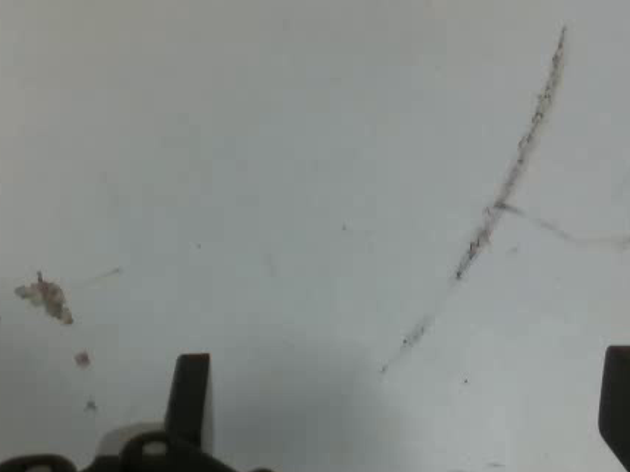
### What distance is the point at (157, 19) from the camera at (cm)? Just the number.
24.2

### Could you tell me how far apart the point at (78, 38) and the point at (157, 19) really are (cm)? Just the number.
2.2

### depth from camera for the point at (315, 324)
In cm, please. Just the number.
23.7

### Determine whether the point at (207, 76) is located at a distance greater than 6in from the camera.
yep

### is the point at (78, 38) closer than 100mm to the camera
nope

